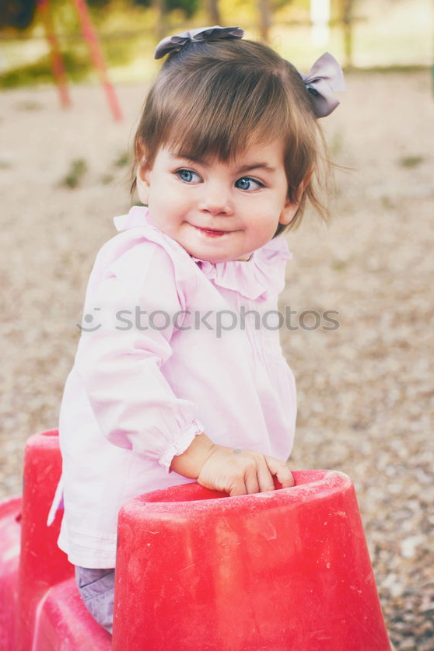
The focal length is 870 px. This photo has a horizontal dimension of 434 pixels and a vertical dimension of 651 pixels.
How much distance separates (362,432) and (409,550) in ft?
2.12

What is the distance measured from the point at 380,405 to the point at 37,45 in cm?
1206

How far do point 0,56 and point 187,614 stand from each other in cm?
1150

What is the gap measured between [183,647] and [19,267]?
341cm

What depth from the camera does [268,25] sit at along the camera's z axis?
1063cm

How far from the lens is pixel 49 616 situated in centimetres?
136

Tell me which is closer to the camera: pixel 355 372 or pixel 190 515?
pixel 190 515

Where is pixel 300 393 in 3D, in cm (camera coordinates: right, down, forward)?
(28, 23, 293)

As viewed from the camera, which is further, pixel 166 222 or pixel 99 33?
pixel 99 33

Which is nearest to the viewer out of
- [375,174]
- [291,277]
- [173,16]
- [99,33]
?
[291,277]

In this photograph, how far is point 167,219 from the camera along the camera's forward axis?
1197 millimetres

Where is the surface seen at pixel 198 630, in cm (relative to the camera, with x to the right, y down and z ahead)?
(-2, 36, 103)

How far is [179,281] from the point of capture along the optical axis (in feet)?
3.85

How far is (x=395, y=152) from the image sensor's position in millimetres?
6575

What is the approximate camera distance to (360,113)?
8163 mm

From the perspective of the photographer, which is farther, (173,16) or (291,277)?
(173,16)

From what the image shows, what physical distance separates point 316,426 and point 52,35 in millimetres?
6749

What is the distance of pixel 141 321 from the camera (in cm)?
113

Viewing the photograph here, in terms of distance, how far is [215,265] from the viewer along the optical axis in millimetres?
1258

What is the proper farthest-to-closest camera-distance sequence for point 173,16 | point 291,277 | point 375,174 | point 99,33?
point 173,16, point 99,33, point 375,174, point 291,277

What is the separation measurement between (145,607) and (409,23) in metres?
17.1

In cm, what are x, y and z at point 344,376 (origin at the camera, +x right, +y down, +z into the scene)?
(44, 18, 304)

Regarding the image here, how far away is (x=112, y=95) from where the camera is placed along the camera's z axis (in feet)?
25.3
